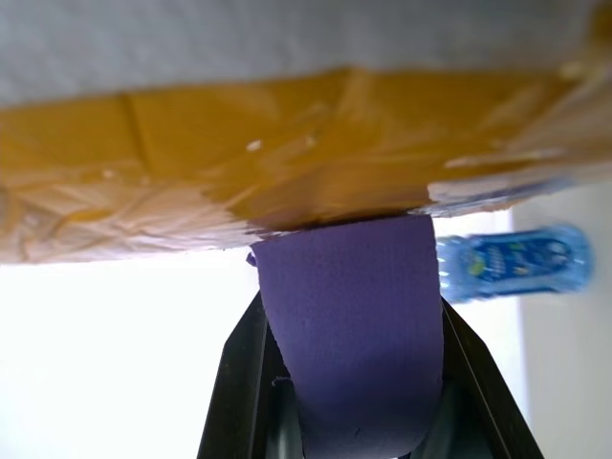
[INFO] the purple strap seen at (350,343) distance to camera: 6.0 cm.
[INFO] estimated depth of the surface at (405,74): 3.6 cm.
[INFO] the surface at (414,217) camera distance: 6.1 cm.
